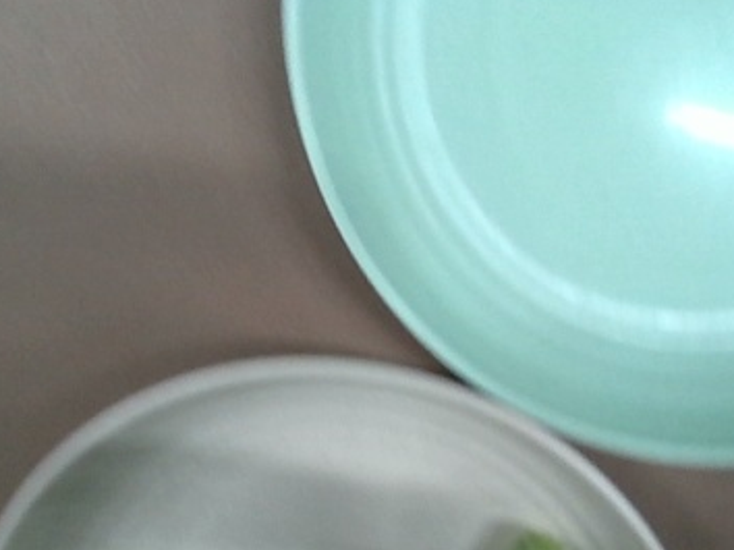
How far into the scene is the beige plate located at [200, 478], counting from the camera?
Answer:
The camera is 21 cm from the beige plate located at [200, 478].
